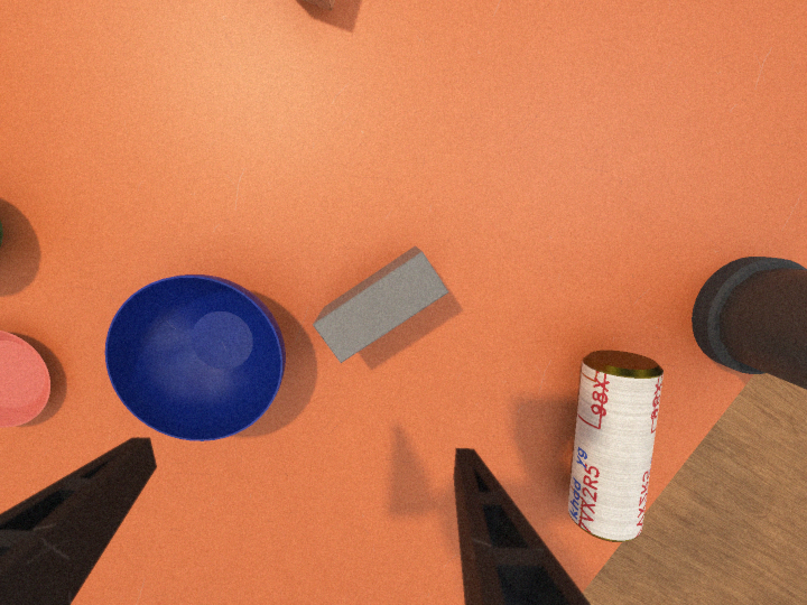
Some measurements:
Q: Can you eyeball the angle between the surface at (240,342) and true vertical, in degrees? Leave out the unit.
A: 90
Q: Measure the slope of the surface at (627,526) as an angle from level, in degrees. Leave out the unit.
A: 6
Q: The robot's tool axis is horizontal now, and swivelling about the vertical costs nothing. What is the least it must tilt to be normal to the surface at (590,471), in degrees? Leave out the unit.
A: 31
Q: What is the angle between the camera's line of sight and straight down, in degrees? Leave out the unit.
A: 11
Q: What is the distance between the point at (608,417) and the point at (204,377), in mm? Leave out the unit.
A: 294
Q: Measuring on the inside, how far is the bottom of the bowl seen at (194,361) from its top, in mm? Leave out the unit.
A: 48
